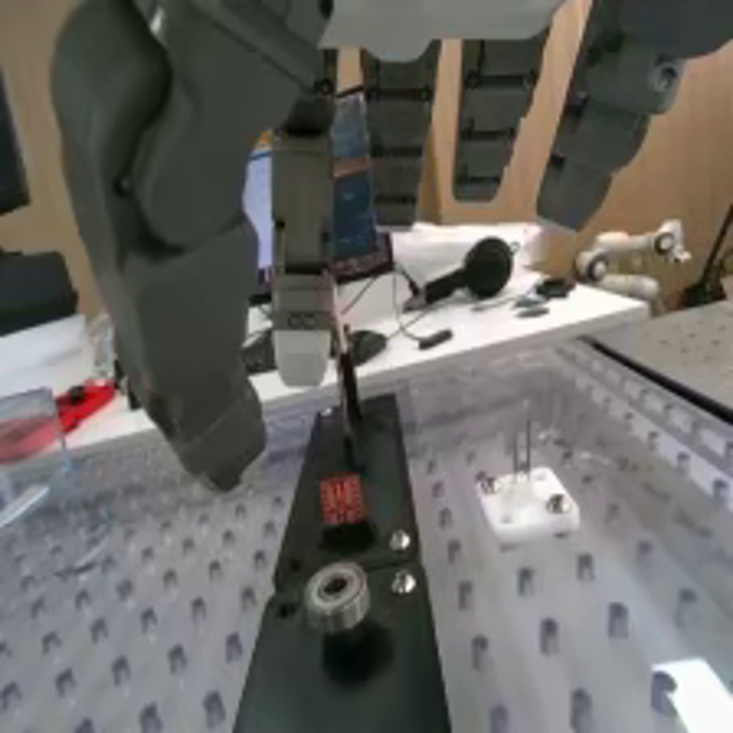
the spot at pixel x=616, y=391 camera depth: 0.309 m
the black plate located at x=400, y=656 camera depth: 0.152 m
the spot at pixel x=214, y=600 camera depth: 0.211 m
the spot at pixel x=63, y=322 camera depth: 1.238 m
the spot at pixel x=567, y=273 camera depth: 2.503 m
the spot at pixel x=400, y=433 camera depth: 0.308 m
